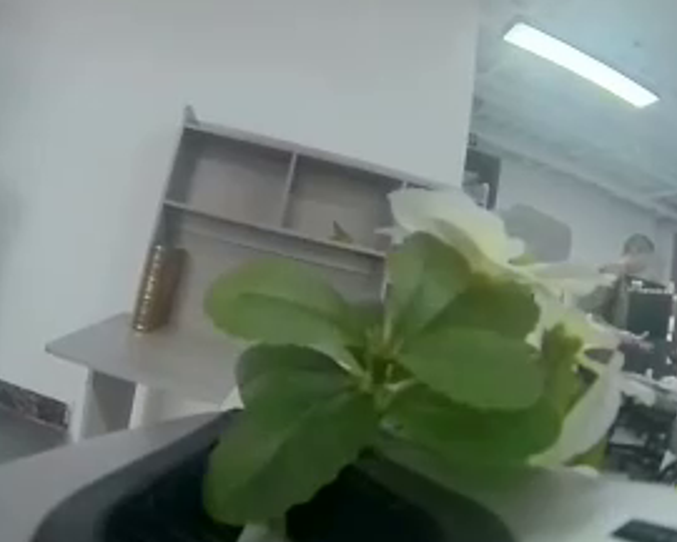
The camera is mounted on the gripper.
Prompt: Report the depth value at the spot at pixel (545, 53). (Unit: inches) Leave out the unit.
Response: 75.2

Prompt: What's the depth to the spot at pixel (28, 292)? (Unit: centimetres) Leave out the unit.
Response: 90.3

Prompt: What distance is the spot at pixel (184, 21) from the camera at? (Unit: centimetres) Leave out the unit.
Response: 97.7

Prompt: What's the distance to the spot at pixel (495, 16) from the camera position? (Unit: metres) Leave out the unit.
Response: 2.222

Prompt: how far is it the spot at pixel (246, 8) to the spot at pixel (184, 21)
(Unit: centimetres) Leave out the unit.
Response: 21.0

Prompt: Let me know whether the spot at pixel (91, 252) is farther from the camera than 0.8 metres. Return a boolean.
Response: True

